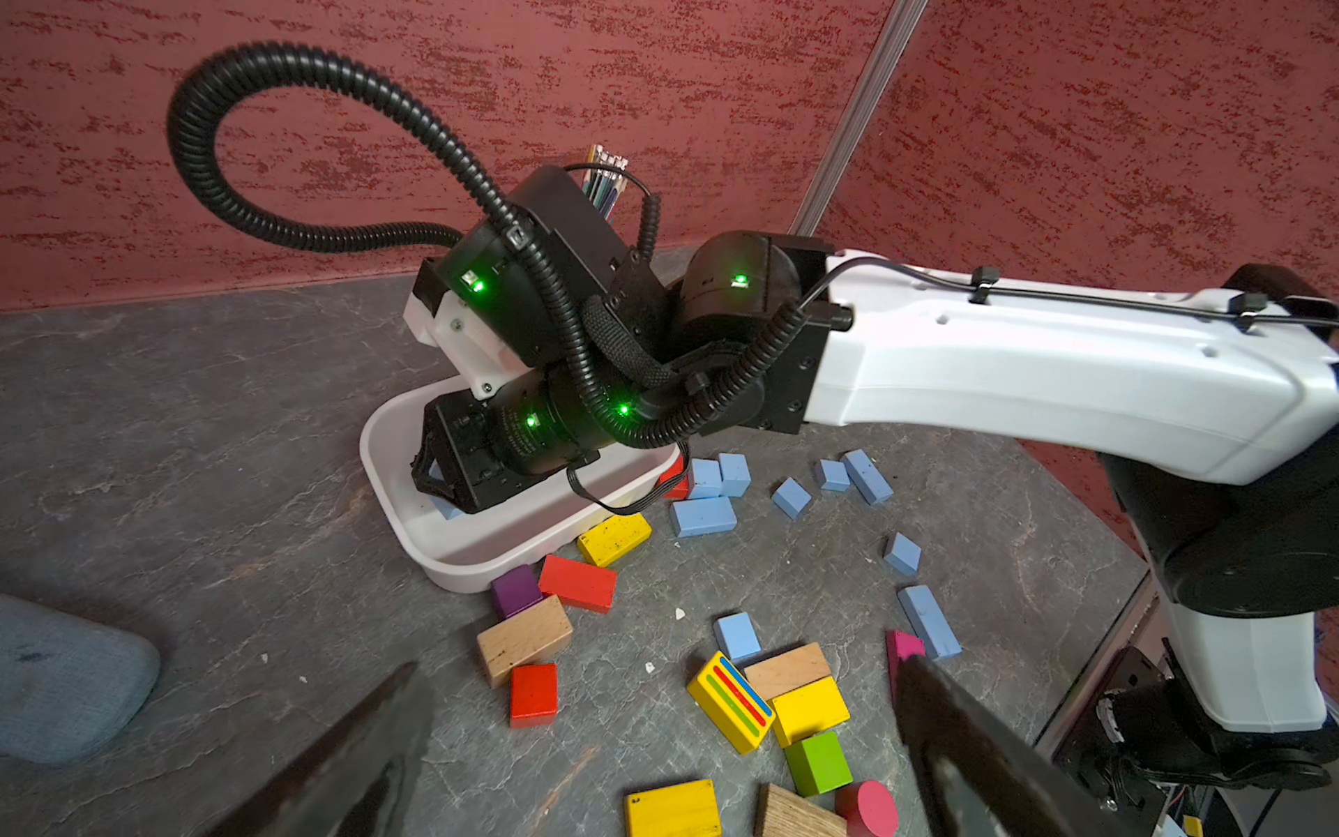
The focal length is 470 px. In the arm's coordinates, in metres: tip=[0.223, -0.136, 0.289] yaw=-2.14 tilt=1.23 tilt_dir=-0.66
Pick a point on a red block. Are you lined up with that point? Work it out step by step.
Red block: pixel (579, 582)
Going straight down, the gripper lands at: (549, 817)
Gap right in the image ~ 0.000 m
Gap up in the image ~ 0.138 m
Image right, in the arm's axes = (cos(yaw), sin(yaw)) = (cos(-2.14), sin(-2.14)) = (-0.539, -0.842)
Image up, in the arm's axes = (-sin(yaw), cos(yaw)) = (0.842, -0.539)
Move = gap right * image right + gap up * image up = 0.000 * (-0.539, -0.842) + 0.138 * (0.842, -0.539) = (0.116, -0.074) m
Target = tip + move = (0.223, -0.136) + (0.116, -0.074) = (0.339, -0.210) m
Distance to move = sqrt(0.116**2 + (-0.074)**2) = 0.138 m
Lined up (within 0.02 m)? 0.138 >= 0.02, so no
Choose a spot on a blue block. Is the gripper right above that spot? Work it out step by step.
Blue block: pixel (932, 629)
Going straight down, the gripper lands at: (549, 817)
Gap right in the image ~ 0.329 m
Gap up in the image ~ 0.133 m
Image right, in the arm's axes = (cos(yaw), sin(yaw)) = (cos(-2.14), sin(-2.14)) = (-0.539, -0.842)
Image up, in the arm's axes = (-sin(yaw), cos(yaw)) = (0.842, -0.539)
Move = gap right * image right + gap up * image up = 0.329 * (-0.539, -0.842) + 0.133 * (0.842, -0.539) = (-0.065, -0.349) m
Target = tip + move = (0.223, -0.136) + (-0.065, -0.349) = (0.158, -0.485) m
Distance to move = sqrt((-0.065)**2 + (-0.349)**2) = 0.355 m
Lined up (within 0.02 m)? 0.355 >= 0.02, so no
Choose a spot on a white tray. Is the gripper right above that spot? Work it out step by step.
White tray: pixel (471, 547)
Going straight down, the gripper lands at: (549, 817)
Gap right in the image ~ -0.089 m
Gap up in the image ~ 0.159 m
Image right, in the arm's axes = (cos(yaw), sin(yaw)) = (cos(-2.14), sin(-2.14)) = (-0.539, -0.842)
Image up, in the arm's axes = (-sin(yaw), cos(yaw)) = (0.842, -0.539)
Move = gap right * image right + gap up * image up = -0.089 * (-0.539, -0.842) + 0.159 * (0.842, -0.539) = (0.182, -0.011) m
Target = tip + move = (0.223, -0.136) + (0.182, -0.011) = (0.405, -0.147) m
Distance to move = sqrt(0.182**2 + (-0.011)**2) = 0.182 m
Lined up (within 0.02 m)? 0.182 >= 0.02, so no
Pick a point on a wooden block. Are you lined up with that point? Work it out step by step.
Wooden block: pixel (523, 640)
Going straight down, the gripper lands at: (549, 817)
Gap right in the image ~ -0.035 m
Gap up in the image ~ 0.088 m
Image right, in the arm's axes = (cos(yaw), sin(yaw)) = (cos(-2.14), sin(-2.14)) = (-0.539, -0.842)
Image up, in the arm's axes = (-sin(yaw), cos(yaw)) = (0.842, -0.539)
Move = gap right * image right + gap up * image up = -0.035 * (-0.539, -0.842) + 0.088 * (0.842, -0.539) = (0.093, -0.018) m
Target = tip + move = (0.223, -0.136) + (0.093, -0.018) = (0.316, -0.154) m
Distance to move = sqrt(0.093**2 + (-0.018)**2) = 0.095 m
Lined up (within 0.02 m)? 0.095 >= 0.02, so no
